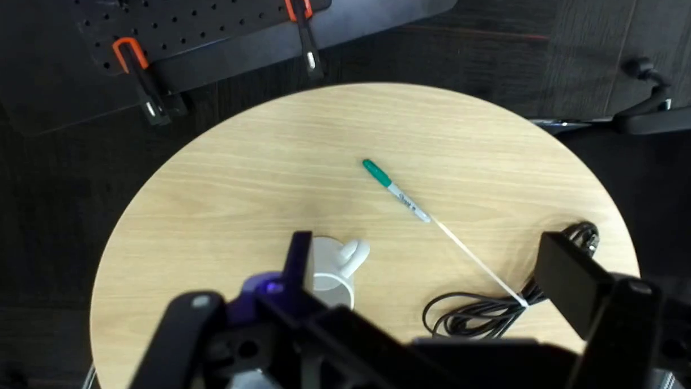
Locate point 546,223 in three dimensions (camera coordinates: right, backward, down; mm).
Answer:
(313, -647, 46)

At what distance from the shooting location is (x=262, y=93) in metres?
1.292

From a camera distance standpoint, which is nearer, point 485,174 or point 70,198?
point 485,174

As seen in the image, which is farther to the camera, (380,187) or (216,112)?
(216,112)

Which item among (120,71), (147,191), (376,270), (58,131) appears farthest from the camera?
(58,131)

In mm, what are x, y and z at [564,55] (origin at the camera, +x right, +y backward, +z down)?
(714, -1359, -451)

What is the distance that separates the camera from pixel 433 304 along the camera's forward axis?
681 mm

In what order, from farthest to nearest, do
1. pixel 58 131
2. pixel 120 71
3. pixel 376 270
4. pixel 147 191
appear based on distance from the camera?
1. pixel 58 131
2. pixel 376 270
3. pixel 147 191
4. pixel 120 71

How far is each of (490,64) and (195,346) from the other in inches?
56.36

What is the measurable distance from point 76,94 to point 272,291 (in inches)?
22.43

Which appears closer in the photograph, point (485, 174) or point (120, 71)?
point (120, 71)

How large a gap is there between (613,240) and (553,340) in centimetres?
19.8

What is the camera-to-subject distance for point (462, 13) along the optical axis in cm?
129.7

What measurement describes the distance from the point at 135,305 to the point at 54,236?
98.8 centimetres

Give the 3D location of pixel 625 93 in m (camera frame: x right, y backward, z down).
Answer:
(0.947, -1.413, -0.341)

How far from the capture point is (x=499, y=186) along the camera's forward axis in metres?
0.623

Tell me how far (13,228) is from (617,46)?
207.0cm

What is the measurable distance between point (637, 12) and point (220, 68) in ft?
4.605

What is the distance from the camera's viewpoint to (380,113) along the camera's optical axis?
0.579m

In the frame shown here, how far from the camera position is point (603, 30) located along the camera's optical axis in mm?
1340

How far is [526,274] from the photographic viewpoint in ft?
2.210

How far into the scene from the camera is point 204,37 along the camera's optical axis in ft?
1.741

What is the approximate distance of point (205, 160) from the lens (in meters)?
0.582
